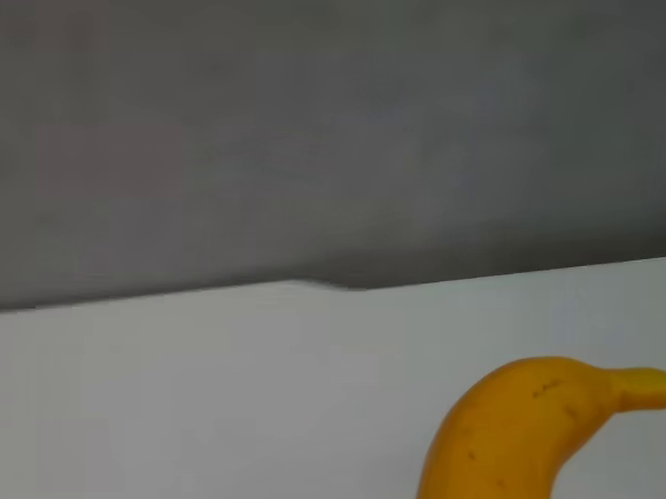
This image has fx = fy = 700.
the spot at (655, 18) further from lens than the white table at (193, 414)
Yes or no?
yes
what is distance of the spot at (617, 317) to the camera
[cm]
47 cm
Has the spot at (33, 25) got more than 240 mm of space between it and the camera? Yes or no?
yes
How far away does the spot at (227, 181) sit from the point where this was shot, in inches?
19 in
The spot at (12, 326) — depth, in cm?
47 cm
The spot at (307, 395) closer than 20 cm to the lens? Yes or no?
no
